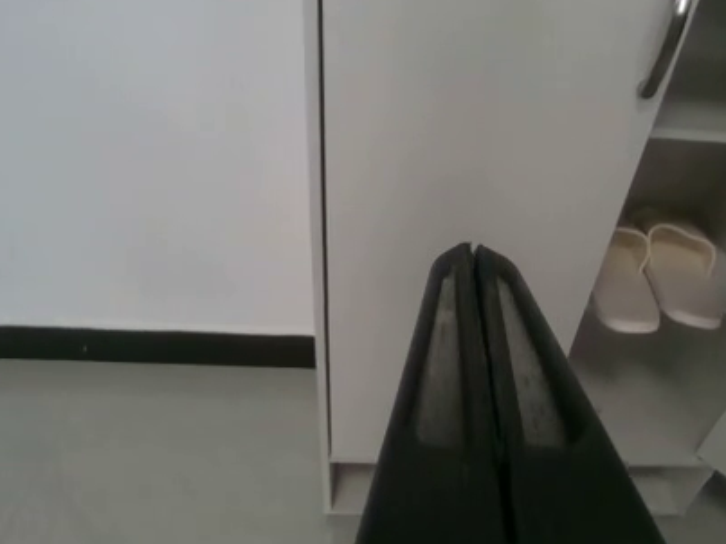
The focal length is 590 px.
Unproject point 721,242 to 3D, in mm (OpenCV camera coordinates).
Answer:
(493, -42, 764)

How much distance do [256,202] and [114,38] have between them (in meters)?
0.253

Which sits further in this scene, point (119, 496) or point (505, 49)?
point (119, 496)

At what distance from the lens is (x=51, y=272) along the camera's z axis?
0.928 m

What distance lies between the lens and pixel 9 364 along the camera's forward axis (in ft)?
3.384

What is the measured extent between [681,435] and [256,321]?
0.671 metres

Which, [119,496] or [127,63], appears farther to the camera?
[119,496]

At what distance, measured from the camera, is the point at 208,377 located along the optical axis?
101.5 centimetres

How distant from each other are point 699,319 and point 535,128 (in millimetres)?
344

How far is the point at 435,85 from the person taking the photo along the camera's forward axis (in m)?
0.420

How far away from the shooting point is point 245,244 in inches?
34.82

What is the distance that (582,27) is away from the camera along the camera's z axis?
1.300ft

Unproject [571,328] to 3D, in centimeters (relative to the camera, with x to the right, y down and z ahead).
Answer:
(21.3, 5.8, 58.3)

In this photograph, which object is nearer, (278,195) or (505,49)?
(505,49)

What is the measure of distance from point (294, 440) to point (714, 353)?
0.631m

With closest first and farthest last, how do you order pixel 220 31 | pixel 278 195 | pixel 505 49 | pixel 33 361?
pixel 505 49 < pixel 220 31 < pixel 278 195 < pixel 33 361

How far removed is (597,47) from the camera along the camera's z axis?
1.329 ft

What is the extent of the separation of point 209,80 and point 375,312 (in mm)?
377

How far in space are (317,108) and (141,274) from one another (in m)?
0.595

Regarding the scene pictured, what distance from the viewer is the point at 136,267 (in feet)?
3.009

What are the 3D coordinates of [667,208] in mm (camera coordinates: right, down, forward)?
(444, -94, 821)

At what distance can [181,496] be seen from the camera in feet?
2.847

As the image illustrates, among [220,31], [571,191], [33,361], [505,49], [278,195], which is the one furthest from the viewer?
[33,361]
